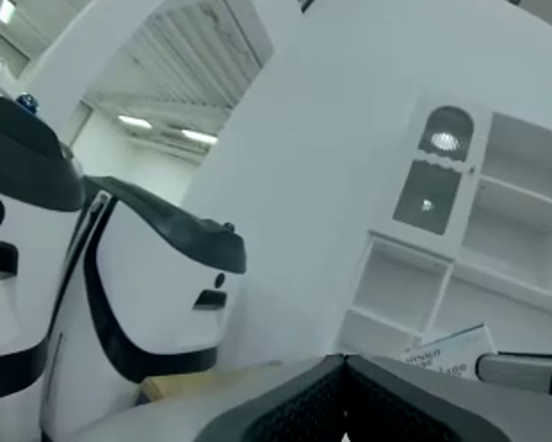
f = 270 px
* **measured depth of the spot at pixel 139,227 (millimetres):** 719
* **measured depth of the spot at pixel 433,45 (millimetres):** 1231
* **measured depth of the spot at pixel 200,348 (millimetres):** 857
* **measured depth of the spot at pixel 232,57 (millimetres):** 2368
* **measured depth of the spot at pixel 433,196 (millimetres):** 769
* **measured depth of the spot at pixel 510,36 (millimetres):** 1043
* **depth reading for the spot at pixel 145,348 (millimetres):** 678
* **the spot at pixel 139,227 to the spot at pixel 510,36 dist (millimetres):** 2108
